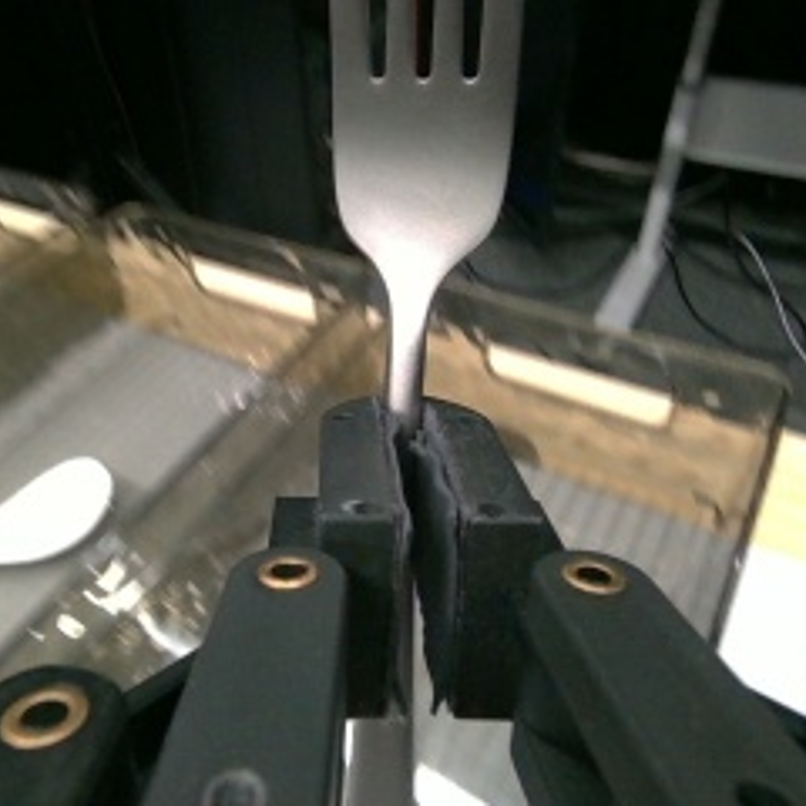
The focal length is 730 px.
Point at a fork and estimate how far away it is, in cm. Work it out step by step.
Pixel: (421, 112)
Edges: (340, 218), (495, 218)
Span in pixels = 495 - 340 = 155 px
Real span ≈ 2.1 cm
Distance = focal length · real span / span in pixels = 730 · 2.1 / 155 = 9.9 cm
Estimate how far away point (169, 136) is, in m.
1.131
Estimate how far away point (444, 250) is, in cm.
10.1
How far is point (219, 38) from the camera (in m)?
0.957
